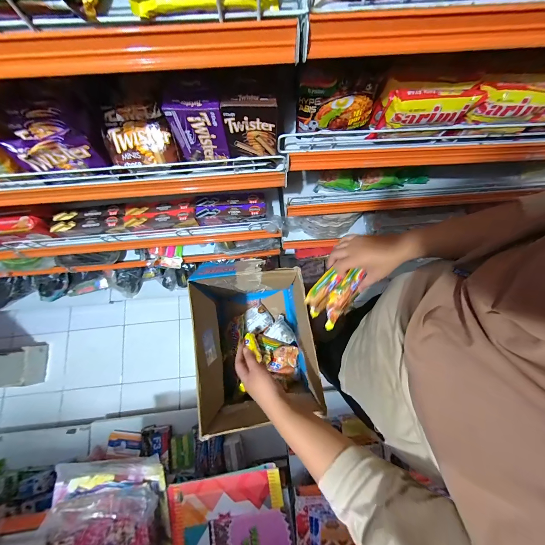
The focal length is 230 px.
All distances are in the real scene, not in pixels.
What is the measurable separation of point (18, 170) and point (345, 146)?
0.611m

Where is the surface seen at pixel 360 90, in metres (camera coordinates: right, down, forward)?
(0.140, -0.291, 0.369)

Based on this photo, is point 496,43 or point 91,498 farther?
point 91,498

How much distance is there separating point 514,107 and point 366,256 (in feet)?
1.071

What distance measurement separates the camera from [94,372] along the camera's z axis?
3.969ft

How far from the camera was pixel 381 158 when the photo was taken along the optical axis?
461mm

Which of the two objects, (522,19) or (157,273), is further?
(157,273)

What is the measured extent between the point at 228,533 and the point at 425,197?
3.427 feet

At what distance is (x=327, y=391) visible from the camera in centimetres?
110.1

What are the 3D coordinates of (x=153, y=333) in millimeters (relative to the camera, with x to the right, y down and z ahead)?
(-653, 334, 1271)

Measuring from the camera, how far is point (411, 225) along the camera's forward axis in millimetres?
772

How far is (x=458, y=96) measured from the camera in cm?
35.9

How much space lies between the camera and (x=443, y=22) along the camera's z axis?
257 mm

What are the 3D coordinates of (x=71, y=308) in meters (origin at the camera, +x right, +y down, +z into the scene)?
(-1.042, 0.185, 1.199)

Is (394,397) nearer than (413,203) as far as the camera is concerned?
Yes

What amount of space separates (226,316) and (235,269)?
0.324 metres

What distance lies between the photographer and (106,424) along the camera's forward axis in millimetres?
1048

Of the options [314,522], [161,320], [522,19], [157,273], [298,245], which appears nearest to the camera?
[522,19]

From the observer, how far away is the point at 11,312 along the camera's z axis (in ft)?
3.860

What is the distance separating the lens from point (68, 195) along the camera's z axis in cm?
50.0

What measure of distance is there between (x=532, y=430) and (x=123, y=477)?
2.939 feet

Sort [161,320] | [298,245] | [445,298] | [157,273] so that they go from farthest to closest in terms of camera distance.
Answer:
[161,320] > [157,273] > [298,245] > [445,298]

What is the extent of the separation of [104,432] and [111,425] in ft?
0.109
